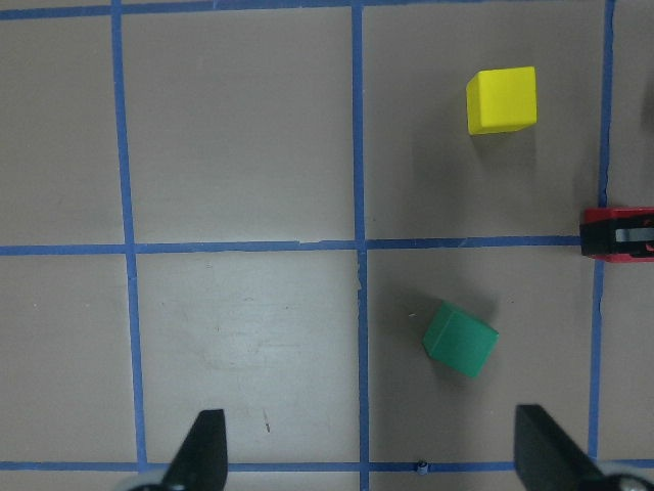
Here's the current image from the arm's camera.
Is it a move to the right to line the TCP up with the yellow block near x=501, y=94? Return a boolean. True
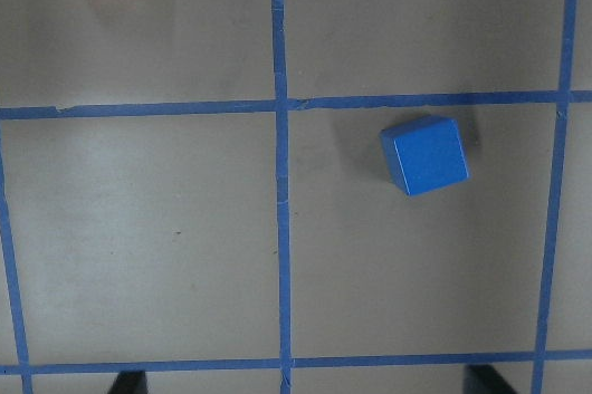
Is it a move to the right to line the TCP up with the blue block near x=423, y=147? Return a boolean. True
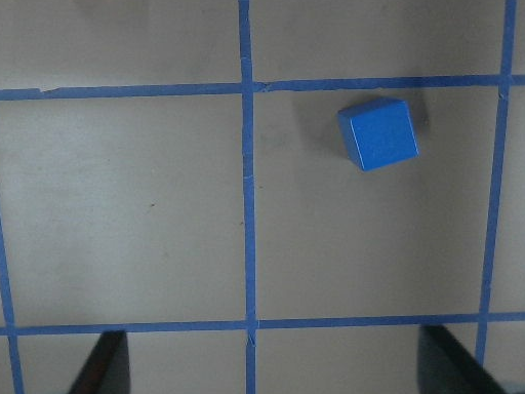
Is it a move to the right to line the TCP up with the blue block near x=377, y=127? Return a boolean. True
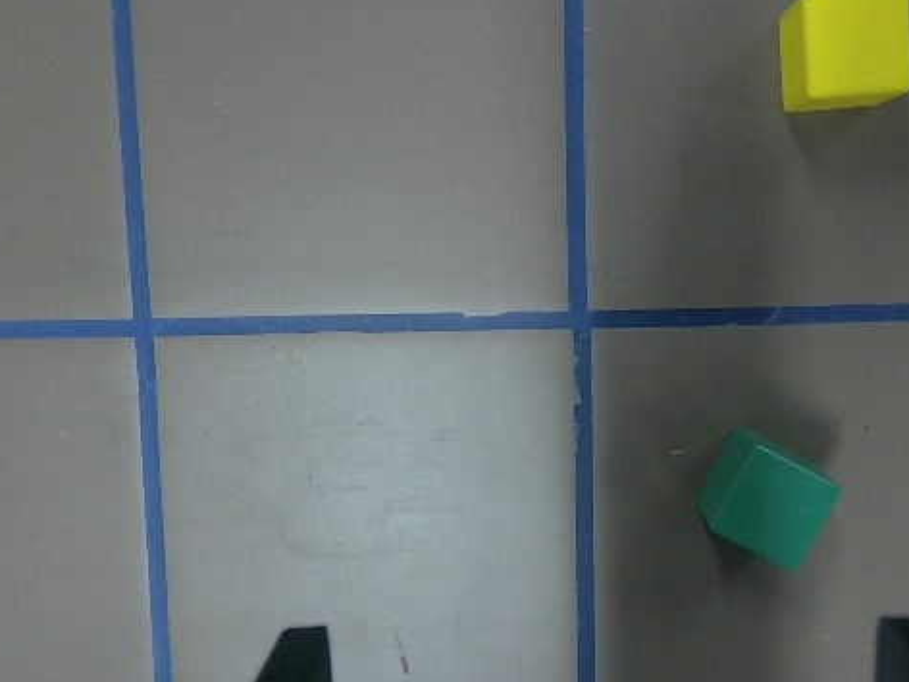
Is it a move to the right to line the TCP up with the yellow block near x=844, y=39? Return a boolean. True
